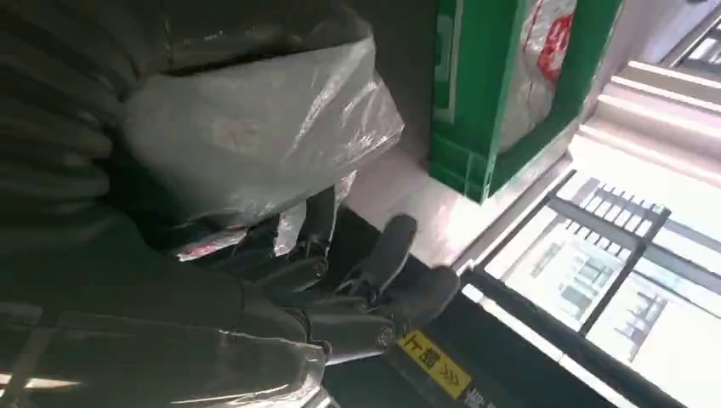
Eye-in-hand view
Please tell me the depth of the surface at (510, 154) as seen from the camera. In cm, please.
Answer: 52.0
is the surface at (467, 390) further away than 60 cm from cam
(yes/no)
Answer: no
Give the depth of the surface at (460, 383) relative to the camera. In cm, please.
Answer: 27.6
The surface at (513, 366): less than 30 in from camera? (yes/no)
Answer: yes
